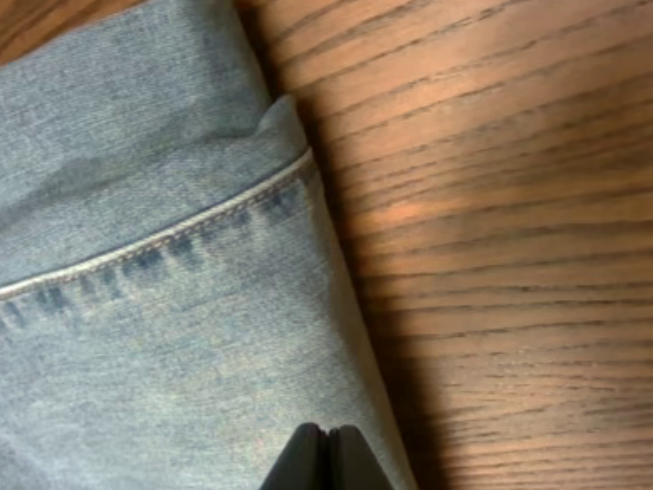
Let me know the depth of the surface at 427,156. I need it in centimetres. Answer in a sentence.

In camera coordinates, the surface at 427,156 has a depth of 15.8 centimetres.

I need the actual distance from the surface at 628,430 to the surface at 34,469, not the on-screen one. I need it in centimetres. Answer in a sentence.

The estimated distance from the surface at 34,469 to the surface at 628,430 is 20.9 centimetres.

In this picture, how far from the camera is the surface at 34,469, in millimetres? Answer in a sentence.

In camera coordinates, the surface at 34,469 has a depth of 203 millimetres.

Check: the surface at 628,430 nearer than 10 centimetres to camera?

Nope.

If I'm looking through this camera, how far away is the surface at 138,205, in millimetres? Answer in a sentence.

In this image, the depth of the surface at 138,205 is roughly 147 millimetres.

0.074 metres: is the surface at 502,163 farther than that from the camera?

Yep.

